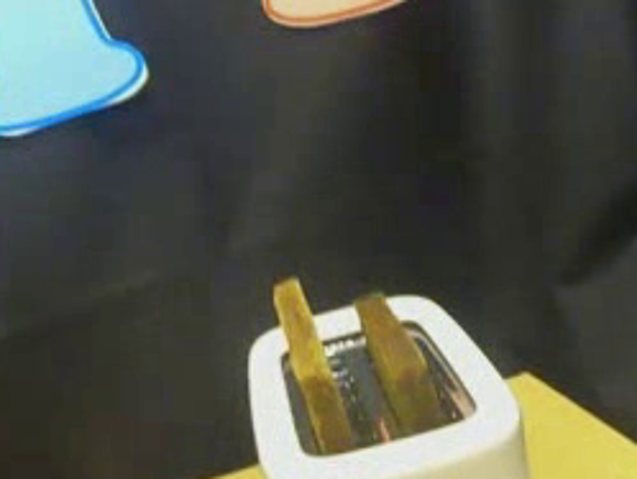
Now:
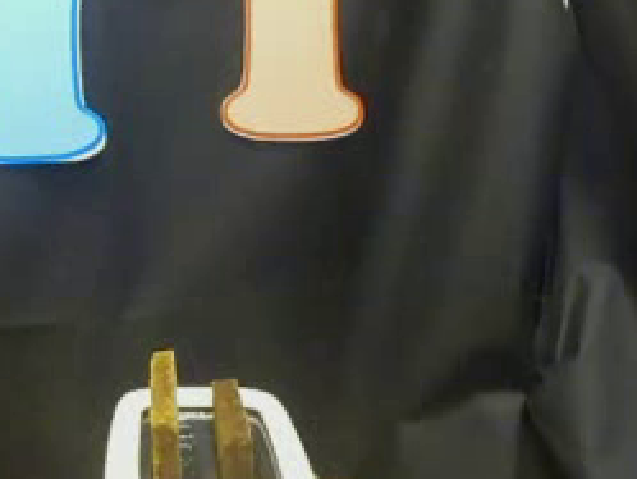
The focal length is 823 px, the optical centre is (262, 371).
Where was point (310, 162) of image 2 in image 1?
[378, 37]
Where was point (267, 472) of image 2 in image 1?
[454, 400]
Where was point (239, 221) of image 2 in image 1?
[322, 118]
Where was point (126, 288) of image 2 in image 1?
[222, 221]
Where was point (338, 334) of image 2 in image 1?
[466, 211]
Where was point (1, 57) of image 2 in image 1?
[0, 15]
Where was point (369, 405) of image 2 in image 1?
[522, 282]
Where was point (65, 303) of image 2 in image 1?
[160, 256]
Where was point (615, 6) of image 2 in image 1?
out of view
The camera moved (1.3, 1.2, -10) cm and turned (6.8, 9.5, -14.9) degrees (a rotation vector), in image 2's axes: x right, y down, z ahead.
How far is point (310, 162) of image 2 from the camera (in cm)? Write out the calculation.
In image 1: (378, 37)
Lens distortion: too large to triangulate
Estimated depth ≈ 89.1 cm
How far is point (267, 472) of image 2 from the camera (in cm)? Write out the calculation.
In image 1: (454, 400)
Lens distortion: too large to triangulate
Estimated depth ≈ 49.1 cm
